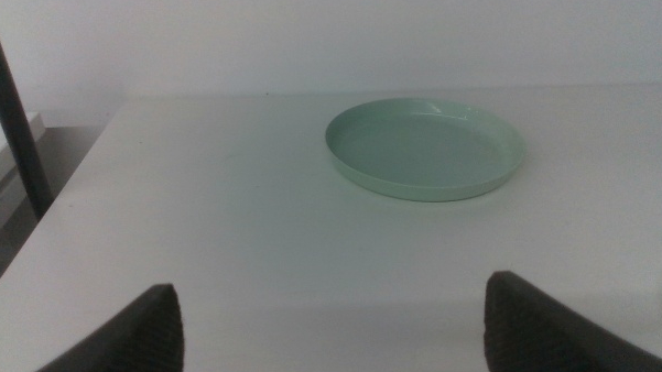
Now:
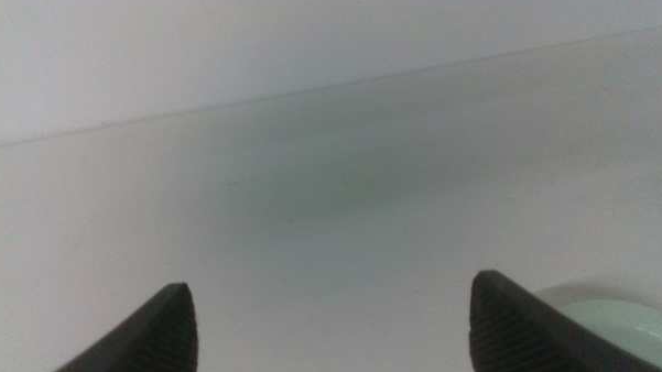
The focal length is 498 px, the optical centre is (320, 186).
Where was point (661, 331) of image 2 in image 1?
out of view
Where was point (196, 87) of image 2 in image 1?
[348, 68]
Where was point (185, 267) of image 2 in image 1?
[326, 176]
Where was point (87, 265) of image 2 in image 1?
[240, 166]
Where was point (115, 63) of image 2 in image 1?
[287, 34]
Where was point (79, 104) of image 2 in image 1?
[250, 69]
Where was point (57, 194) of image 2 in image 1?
[221, 126]
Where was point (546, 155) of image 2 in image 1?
out of view
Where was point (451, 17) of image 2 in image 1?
[596, 28]
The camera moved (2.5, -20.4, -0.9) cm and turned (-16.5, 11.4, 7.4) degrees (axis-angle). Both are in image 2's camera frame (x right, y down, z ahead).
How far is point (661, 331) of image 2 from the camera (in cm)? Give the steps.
In image 1: out of view, so can't triangulate
Depth: about 41.9 cm
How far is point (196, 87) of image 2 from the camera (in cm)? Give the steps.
In image 1: (348, 68)
Lens distortion: small
Corrected for the turn = (348, 68) rotated by (16.5, -11.4, -7.4) degrees = (217, -99)
Shift in y = -99 - 87 = -186 px
Pixels from centre = -99 - 186 = -285 px
Depth = (focal length * move down - pixels from centre * move ahead) / shift = (498 * (-20.4) - (-285) * (-0.9)) / (-186) = (-10159.2 - 256.5) / (-186) = -10415.7 / (-186) = 56.0 cm
